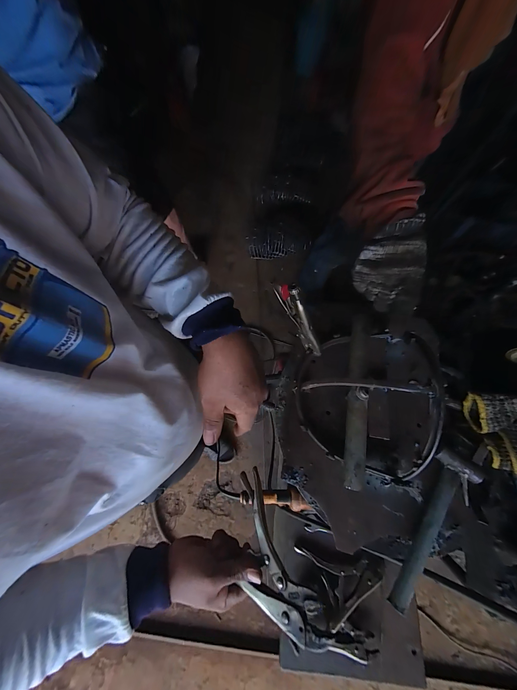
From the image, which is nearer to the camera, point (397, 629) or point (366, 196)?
point (366, 196)

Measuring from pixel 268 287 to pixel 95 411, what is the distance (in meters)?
1.458

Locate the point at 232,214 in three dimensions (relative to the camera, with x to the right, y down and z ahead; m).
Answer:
(-0.169, -0.830, 1.572)

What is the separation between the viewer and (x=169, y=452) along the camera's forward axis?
281 millimetres

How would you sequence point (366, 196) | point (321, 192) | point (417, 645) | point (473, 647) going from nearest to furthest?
point (366, 196), point (417, 645), point (473, 647), point (321, 192)

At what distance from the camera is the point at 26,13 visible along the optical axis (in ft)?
1.627

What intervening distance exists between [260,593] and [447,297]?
64.70 inches

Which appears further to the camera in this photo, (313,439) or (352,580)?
(352,580)

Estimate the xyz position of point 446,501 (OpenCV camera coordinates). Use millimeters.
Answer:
(297, 249, 391)

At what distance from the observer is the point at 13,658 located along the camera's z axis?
0.740ft

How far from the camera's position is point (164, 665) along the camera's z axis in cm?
91.6

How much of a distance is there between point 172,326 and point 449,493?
1.606 ft

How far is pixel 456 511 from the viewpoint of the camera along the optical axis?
1.343 feet

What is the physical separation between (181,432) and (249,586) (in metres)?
0.197

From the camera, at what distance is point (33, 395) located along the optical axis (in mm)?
158

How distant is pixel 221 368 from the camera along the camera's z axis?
0.256 metres

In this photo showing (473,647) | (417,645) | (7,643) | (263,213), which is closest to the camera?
(7,643)

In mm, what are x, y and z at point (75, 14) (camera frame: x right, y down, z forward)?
(-411, -742, 554)

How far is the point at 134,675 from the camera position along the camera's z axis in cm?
92.1

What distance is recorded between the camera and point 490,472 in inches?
17.08

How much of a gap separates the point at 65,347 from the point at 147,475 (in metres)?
0.165

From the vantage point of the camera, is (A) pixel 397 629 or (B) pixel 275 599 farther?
(A) pixel 397 629

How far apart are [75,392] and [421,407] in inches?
20.52
